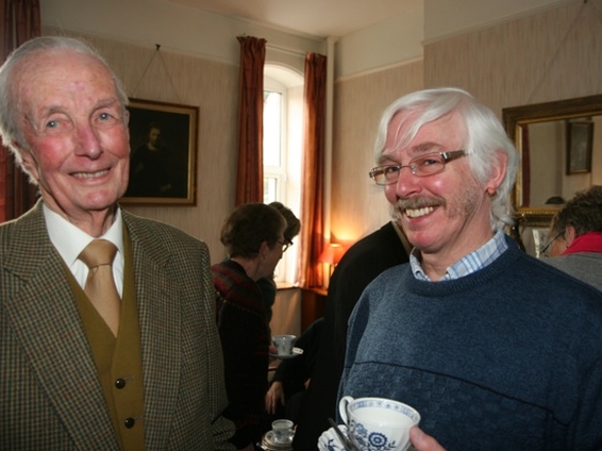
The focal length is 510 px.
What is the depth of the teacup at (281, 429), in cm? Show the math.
Edge pixels: (283, 418), (283, 443)
Physical size: about 11.9 cm
Size in pixels = 443 - 418 = 25 px
Depth = focal length * physical size / size in pixels = 510 * 11.9 / 25 = 242.8 cm
